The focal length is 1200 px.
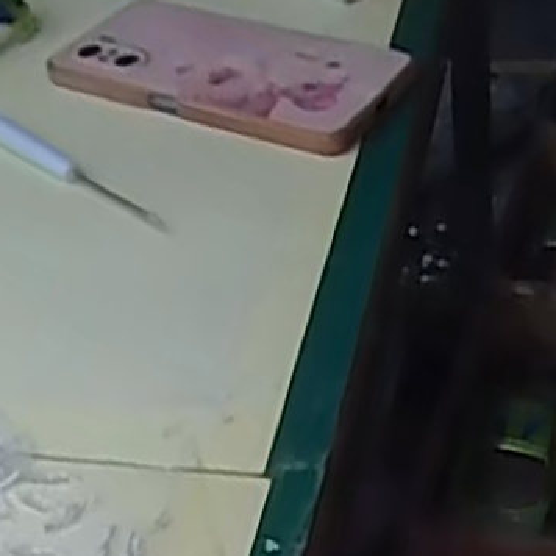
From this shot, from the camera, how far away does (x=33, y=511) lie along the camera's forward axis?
0.365 meters

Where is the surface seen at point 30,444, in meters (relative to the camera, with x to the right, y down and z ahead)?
(-0.077, 0.052, 0.386)

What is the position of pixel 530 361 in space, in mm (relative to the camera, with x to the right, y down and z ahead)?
(117, 39, 549)

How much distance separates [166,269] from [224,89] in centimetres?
10.7

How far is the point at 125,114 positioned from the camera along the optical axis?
52.8cm

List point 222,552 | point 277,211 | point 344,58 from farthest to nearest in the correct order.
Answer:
1. point 344,58
2. point 277,211
3. point 222,552

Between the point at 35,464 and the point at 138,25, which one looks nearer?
the point at 35,464

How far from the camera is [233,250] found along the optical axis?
1.493 feet

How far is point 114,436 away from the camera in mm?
388

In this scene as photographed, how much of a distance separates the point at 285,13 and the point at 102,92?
117 millimetres

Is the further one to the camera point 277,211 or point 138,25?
point 138,25

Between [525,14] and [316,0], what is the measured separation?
3.196 feet

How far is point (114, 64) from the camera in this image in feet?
1.807

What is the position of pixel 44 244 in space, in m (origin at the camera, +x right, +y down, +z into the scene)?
(-0.088, -0.013, 0.463)

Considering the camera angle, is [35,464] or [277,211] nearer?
[35,464]

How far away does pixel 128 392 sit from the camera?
1.323ft

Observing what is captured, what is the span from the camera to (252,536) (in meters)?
0.350

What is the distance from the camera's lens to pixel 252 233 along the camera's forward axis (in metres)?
0.462

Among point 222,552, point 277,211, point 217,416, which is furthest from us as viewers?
point 277,211

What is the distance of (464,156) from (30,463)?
2.877 feet

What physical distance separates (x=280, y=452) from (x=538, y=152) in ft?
1.063

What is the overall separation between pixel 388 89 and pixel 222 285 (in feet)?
0.423

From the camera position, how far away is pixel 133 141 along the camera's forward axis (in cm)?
50.9
